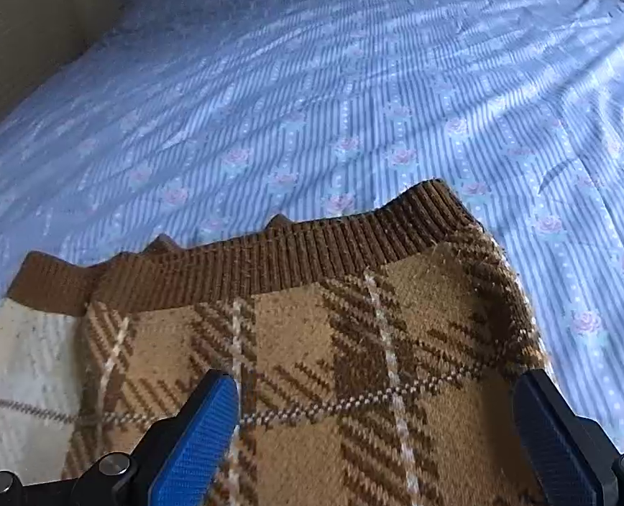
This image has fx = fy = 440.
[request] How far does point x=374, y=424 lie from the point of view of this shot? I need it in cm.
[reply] 19.5 centimeters
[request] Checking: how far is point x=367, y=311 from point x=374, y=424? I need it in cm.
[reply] 6.7 centimeters
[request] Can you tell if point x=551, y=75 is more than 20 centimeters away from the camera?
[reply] yes
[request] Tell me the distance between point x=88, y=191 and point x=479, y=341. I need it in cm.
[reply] 41.5 centimeters
